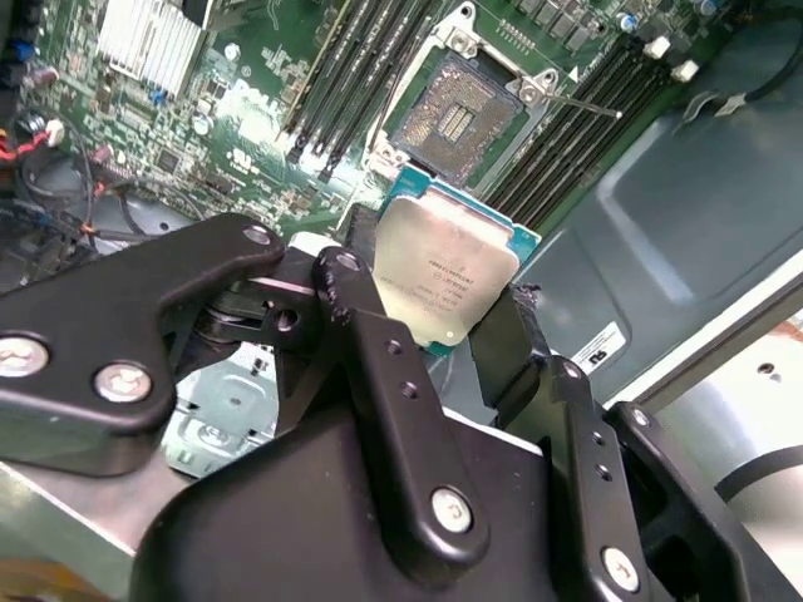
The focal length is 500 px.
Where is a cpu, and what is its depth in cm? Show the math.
Position in the image: (446, 269)
Edges: (375, 229), (495, 299)
Size in the image = sqrt((495 - 375)**2 + (299 - 229)**2) = 139 px
Physical size ~ 4.3 cm
Depth = focal length * physical size / size in the image = 500 * 4.3 / 139 = 15.5 cm
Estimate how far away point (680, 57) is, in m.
0.243
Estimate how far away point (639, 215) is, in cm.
25.4
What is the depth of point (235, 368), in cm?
28.0
